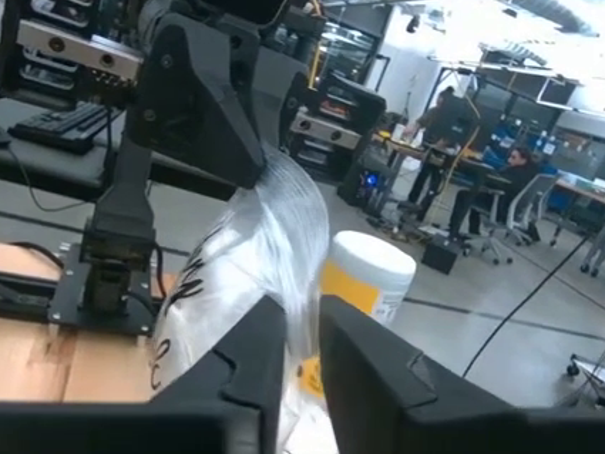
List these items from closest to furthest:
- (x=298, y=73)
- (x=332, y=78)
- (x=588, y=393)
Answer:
(x=298, y=73) < (x=332, y=78) < (x=588, y=393)

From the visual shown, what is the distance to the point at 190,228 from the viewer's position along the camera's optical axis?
10.611 ft

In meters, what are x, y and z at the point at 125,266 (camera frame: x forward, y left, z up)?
(0.559, 0.221, -0.050)

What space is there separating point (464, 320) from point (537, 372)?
0.561 m

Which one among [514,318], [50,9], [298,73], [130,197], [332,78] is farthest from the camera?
[514,318]

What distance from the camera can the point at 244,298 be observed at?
12.7 cm

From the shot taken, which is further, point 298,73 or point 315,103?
point 315,103

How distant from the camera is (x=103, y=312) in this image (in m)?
0.567

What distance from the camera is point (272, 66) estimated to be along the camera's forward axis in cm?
20.5

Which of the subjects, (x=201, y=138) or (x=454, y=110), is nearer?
(x=201, y=138)

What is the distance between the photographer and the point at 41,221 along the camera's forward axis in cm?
248.2

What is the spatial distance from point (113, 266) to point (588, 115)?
6.469 m

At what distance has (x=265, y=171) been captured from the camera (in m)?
0.160

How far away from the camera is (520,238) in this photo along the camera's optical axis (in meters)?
5.590

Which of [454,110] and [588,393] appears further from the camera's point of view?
[454,110]

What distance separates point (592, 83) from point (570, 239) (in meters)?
1.852

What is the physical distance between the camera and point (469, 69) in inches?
216.45

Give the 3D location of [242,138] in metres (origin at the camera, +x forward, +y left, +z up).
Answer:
(0.165, 0.022, 0.032)

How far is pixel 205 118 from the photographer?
0.182 metres

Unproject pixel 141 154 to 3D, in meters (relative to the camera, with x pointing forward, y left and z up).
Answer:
(0.549, 0.197, 0.089)

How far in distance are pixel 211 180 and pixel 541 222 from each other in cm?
585.5

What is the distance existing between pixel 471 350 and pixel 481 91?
11.627 feet

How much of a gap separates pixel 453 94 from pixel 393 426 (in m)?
5.219
